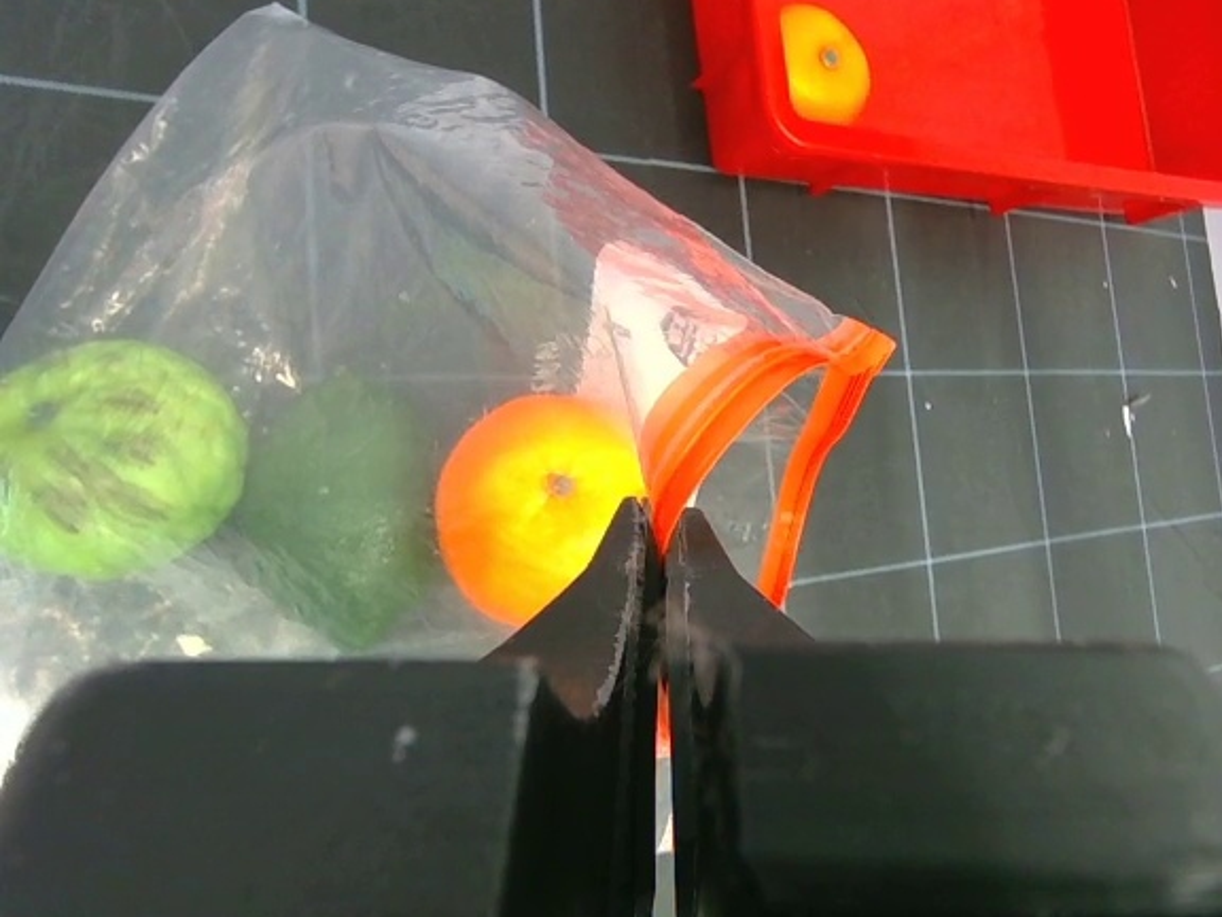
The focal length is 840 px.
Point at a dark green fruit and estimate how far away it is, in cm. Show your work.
Position in the image: (332, 514)
Opposite edges: (271, 595), (421, 427)
Apparent size = √((421 - 271)² + (595 - 427)²) = 225 px
Physical size ≈ 8.1 cm
Depth = focal length · physical size / apparent size = 840 · 8.1 / 225 = 30.2 cm
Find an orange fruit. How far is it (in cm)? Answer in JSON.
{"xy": [822, 52], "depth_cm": 39.8}
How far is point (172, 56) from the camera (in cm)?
31.4
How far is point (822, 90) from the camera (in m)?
0.40
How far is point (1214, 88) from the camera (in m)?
0.59
